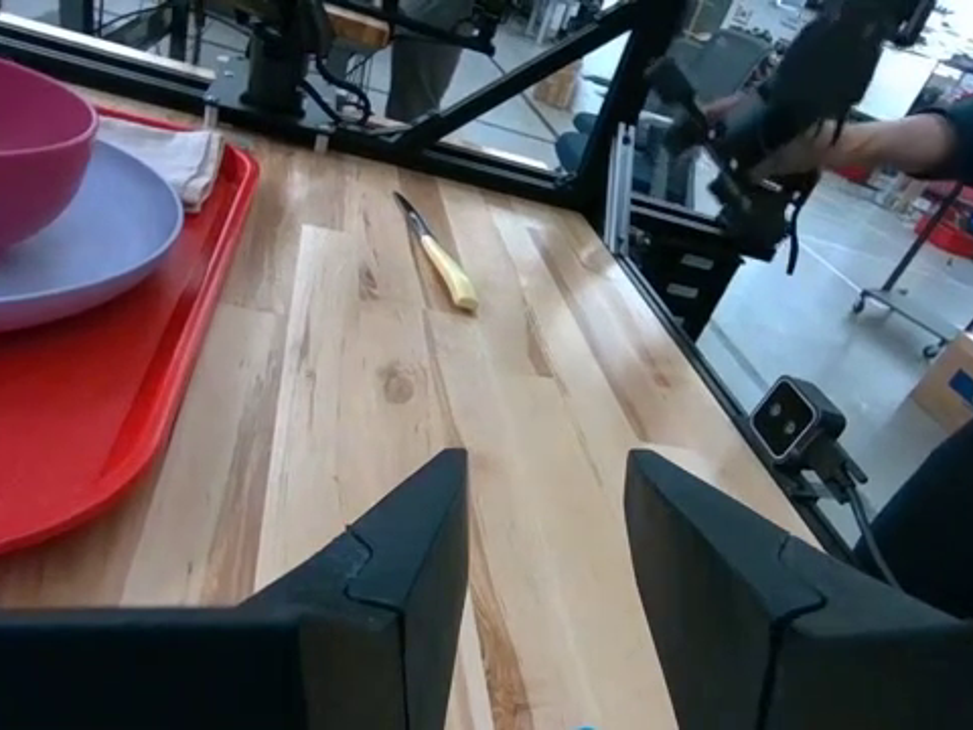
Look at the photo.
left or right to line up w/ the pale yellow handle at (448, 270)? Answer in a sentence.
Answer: The pale yellow handle at (448, 270) lies to the gripper's left.
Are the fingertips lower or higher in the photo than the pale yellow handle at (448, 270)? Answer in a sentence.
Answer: In the photo, the fingertips appear lower than the pale yellow handle at (448, 270).
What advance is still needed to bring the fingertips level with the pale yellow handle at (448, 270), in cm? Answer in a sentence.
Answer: Looking down the gripper's axis, the fingertips are behind the pale yellow handle at (448, 270) by 41.1cm.
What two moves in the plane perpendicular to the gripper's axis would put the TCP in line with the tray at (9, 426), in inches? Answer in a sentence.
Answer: To center the tray at (9, 426) on the tool axis, the gripper moves 8.4in left and 2.3in down.
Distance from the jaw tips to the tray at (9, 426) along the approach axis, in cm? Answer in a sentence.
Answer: In the pointing direction, the distance still to close between the jaws and the tray at (9, 426) is 15.0cm.
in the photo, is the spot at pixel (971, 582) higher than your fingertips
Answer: No.
